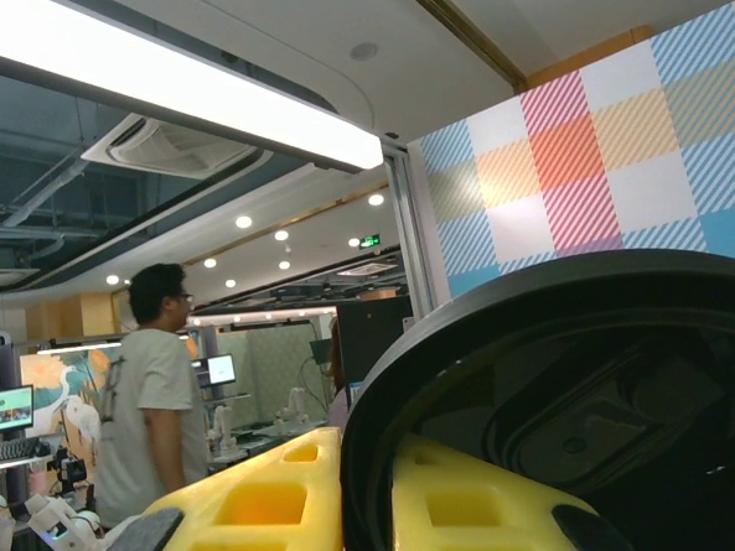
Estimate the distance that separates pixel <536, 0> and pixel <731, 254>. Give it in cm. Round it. 252
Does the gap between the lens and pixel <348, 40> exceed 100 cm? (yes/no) Yes.
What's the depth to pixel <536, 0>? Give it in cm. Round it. 259
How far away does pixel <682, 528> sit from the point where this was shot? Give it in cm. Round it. 10
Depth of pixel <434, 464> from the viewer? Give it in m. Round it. 0.08
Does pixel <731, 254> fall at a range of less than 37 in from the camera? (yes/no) Yes.
